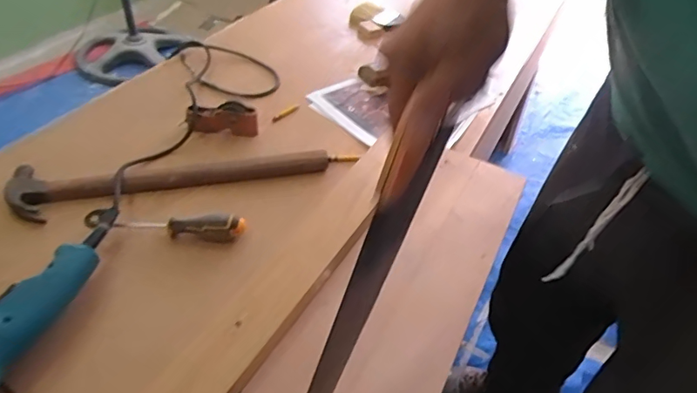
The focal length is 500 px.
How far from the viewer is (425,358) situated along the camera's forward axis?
21.08 inches

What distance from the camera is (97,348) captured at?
51.8cm

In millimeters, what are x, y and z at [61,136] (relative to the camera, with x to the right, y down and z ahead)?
(-428, -90, 755)

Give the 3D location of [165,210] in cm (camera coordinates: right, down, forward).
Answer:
(-24.6, 1.9, 68.1)

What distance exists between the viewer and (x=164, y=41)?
2224 millimetres

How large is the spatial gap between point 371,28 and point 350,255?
66.4cm

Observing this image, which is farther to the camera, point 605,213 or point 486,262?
point 486,262

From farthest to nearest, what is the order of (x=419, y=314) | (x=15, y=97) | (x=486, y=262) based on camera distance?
1. (x=15, y=97)
2. (x=486, y=262)
3. (x=419, y=314)

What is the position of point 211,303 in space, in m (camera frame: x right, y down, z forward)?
(-0.152, 0.119, 0.559)

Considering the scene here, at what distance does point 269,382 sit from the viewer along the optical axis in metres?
0.50

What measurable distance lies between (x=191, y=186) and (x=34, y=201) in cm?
19.1

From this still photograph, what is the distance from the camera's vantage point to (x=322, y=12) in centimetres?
118.9

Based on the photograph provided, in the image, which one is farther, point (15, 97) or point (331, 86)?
point (15, 97)

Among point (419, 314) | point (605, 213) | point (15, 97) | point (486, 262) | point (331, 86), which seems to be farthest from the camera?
point (15, 97)

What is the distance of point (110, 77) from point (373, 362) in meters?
1.91

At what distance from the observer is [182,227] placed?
64.3 centimetres

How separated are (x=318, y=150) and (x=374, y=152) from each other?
91 mm

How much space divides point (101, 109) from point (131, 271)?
1.119 feet

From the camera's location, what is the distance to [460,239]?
665mm

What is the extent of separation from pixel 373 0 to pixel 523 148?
2.602 feet

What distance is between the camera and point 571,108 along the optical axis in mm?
2074

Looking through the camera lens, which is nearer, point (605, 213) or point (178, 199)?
point (605, 213)

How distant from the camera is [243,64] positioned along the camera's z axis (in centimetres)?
97.6
